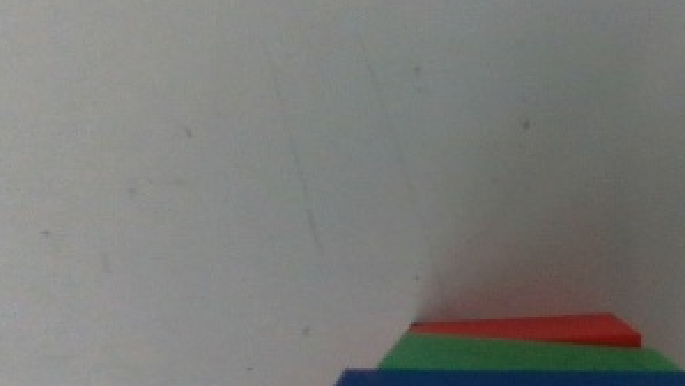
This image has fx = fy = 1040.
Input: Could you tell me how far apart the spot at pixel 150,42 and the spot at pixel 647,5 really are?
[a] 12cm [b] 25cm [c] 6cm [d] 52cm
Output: a
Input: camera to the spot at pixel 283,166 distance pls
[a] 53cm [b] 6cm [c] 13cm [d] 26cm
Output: d
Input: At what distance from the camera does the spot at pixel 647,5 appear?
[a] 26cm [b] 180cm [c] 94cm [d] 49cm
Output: a
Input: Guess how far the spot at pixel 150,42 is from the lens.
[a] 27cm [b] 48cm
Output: a
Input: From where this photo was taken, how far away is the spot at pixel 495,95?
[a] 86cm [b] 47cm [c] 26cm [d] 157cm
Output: c
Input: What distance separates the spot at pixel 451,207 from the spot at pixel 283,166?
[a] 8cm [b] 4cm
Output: b
